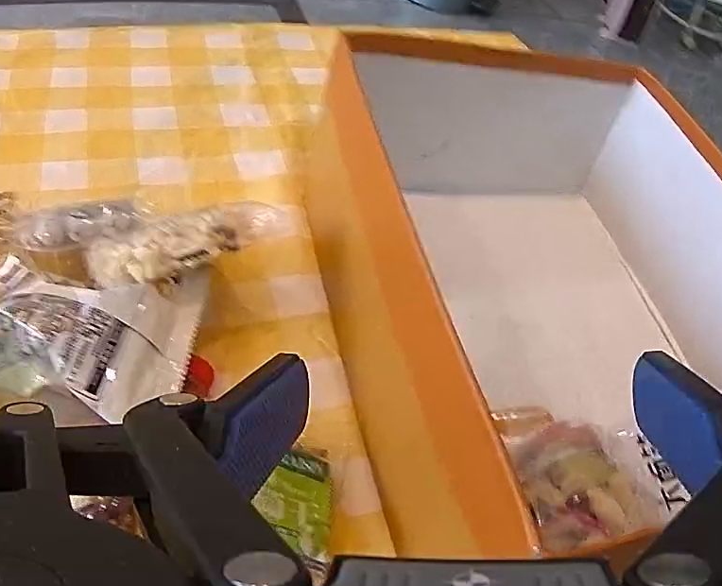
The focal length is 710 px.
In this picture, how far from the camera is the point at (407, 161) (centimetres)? 43.2 cm
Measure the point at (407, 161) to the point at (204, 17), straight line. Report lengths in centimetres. 109.4 cm
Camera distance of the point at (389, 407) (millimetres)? 286 mm
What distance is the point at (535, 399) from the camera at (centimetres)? 36.0 cm
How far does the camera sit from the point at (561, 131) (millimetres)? 441 mm
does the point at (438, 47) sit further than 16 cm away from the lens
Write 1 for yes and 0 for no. 1
